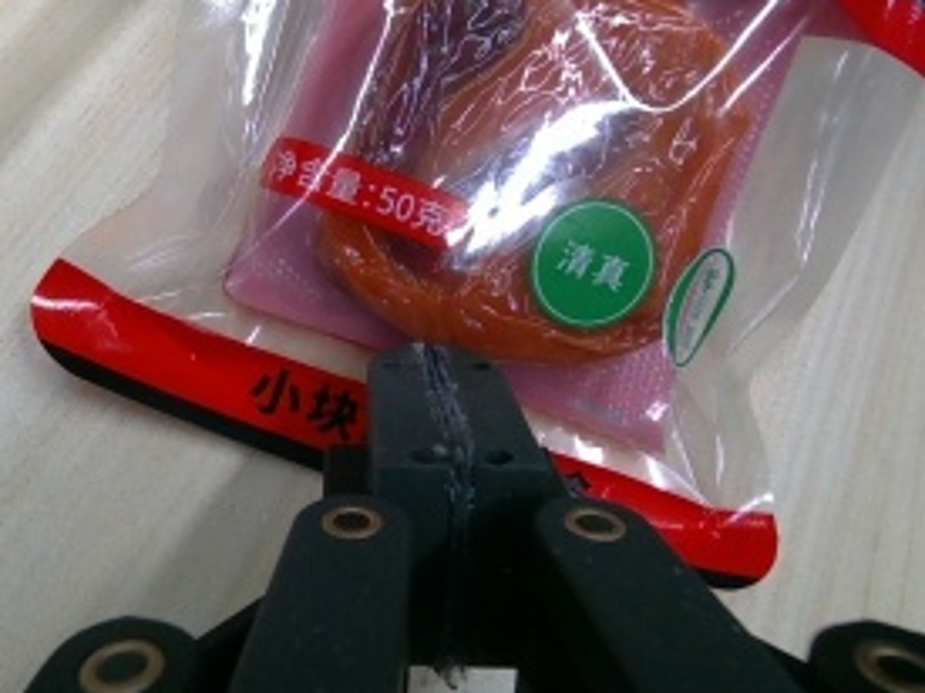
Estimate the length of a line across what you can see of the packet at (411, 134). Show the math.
Real size ≈ 12.8 cm
Edge pixels: (179, 56), (826, 275)
Apparent size = √((826 − 179)² + (275 − 56)²) = 683 px
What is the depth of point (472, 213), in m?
0.09
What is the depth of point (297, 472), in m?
0.10
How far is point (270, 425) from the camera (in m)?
0.10
